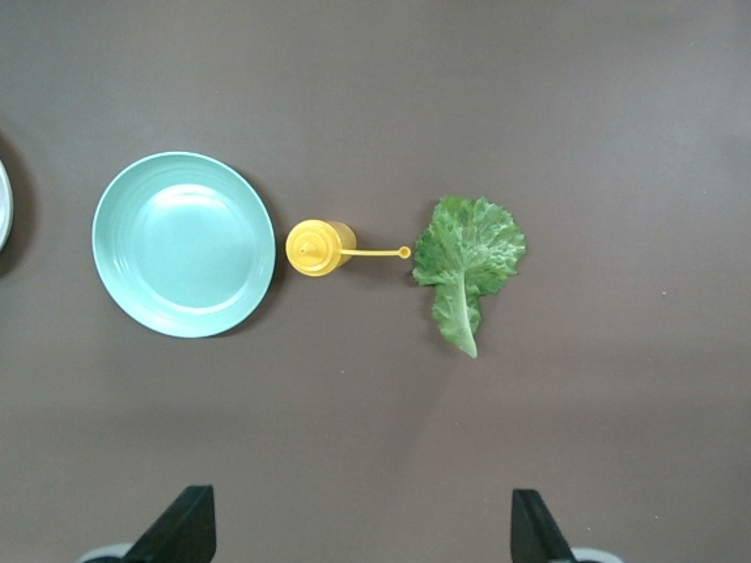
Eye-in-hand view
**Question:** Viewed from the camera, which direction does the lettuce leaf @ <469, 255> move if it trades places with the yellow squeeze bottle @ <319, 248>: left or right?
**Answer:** left

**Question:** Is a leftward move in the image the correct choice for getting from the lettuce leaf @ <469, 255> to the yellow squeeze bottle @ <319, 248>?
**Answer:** yes

